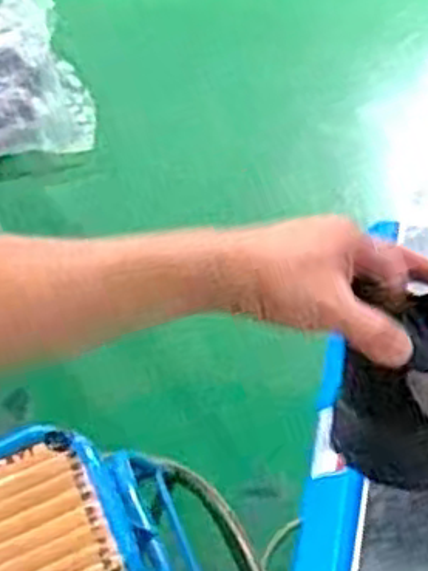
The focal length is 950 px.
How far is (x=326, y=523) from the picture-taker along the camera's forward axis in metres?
0.865

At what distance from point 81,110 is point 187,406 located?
678 mm

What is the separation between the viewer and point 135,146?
1.950 m

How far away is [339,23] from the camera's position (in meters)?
2.114

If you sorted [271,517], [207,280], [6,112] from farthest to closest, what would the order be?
[6,112] → [271,517] → [207,280]

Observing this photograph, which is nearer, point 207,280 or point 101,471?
point 207,280

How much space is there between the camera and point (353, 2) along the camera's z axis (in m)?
2.114

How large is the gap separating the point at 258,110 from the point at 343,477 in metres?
1.289

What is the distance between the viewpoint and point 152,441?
160.4cm

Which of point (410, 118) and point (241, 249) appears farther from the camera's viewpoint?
point (410, 118)

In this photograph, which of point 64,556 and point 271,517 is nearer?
point 64,556

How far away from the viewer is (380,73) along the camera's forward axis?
2044 millimetres

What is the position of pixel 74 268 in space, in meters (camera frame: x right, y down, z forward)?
(-0.078, -0.009, 0.553)

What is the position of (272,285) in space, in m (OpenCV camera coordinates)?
(0.035, 0.000, 0.569)

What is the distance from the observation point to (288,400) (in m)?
1.572

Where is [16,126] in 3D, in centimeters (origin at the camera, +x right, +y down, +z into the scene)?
(-37.3, -30.2, 187.2)

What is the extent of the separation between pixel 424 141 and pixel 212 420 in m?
0.775

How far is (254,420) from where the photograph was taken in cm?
158.7

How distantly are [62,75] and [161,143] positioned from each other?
0.231 metres

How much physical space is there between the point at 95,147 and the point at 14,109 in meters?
0.165

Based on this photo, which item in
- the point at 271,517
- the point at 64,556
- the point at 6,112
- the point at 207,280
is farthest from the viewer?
the point at 6,112

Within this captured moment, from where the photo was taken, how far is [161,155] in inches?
77.72

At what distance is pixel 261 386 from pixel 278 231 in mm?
1000
